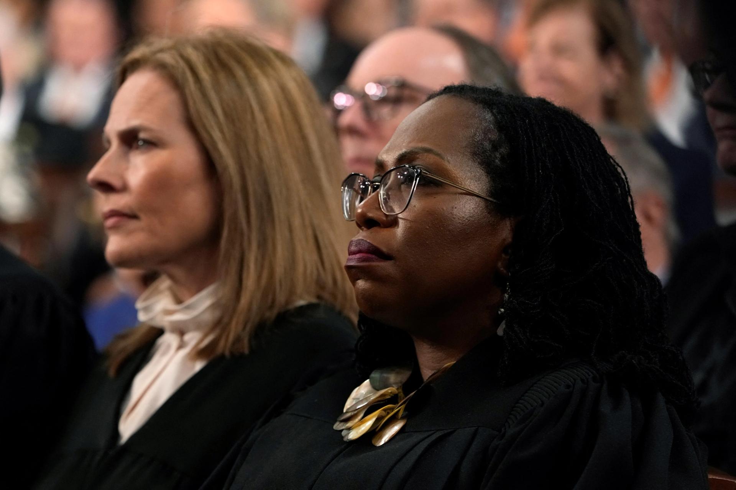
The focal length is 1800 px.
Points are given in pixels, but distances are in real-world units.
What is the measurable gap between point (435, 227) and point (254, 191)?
1.62 metres

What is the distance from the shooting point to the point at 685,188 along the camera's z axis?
18.4 ft

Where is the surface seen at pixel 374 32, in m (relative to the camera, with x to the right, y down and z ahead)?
(0.03, -0.95, 8.02)

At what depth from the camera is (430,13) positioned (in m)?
7.62

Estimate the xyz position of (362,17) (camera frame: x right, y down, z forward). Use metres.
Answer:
(-0.03, -1.03, 8.16)

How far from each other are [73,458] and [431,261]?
1.77 metres

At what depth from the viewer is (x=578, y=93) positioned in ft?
19.9

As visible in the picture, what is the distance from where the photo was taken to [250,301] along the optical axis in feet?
14.6

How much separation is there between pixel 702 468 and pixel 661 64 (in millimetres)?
3044

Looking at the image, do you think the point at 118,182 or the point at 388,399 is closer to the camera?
the point at 388,399

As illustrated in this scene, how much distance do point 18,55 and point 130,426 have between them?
8.40 metres

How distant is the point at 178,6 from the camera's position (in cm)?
1068

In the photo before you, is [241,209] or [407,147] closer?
[407,147]

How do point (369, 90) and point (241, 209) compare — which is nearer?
point (241, 209)

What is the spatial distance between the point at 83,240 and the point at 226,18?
189 cm

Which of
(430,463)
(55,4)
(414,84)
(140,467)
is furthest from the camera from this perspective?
(55,4)

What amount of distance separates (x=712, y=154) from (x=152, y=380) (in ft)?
5.71

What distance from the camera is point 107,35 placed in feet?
38.7

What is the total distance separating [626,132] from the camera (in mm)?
5902

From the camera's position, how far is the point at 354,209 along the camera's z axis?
348cm

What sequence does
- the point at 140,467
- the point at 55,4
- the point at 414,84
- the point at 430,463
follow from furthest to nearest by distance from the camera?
the point at 55,4
the point at 414,84
the point at 140,467
the point at 430,463

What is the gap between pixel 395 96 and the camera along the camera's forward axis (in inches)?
244

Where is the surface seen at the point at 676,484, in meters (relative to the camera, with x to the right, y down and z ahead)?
(0.45, 0.35, 2.64)
